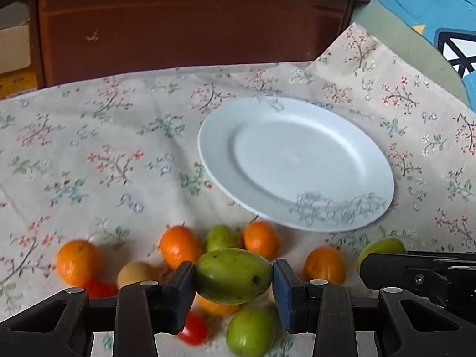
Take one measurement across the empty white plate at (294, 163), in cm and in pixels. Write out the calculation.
Actual size ≈ 20.2 cm
Opposite edges: (199, 131), (394, 196)
Apparent size = √((394 − 199)² + (196 − 131)²) = 206 px
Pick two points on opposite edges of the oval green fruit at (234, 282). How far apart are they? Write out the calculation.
Actual size ≈ 2.5 cm
Opposite edges: (234, 249), (234, 305)
Apparent size = 305 − 249 = 56 px
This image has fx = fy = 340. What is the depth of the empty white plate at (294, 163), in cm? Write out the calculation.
Distance = focal length × actual size ÷ apparent size = 340 × 20.2 ÷ 206 = 33.3 cm
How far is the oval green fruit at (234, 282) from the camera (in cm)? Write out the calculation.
Distance = focal length × actual size ÷ apparent size = 340 × 2.5 ÷ 56 = 15.2 cm
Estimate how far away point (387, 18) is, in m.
0.42
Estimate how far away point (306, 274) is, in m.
0.23
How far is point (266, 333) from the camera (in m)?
0.18
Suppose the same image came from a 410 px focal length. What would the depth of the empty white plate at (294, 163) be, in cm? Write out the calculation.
Distance = focal length × actual size ÷ apparent size = 410 × 20.2 ÷ 206 = 40.2 cm
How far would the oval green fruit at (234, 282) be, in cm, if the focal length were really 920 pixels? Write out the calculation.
Distance = focal length × actual size ÷ apparent size = 920 × 2.5 ÷ 56 = 41.1 cm
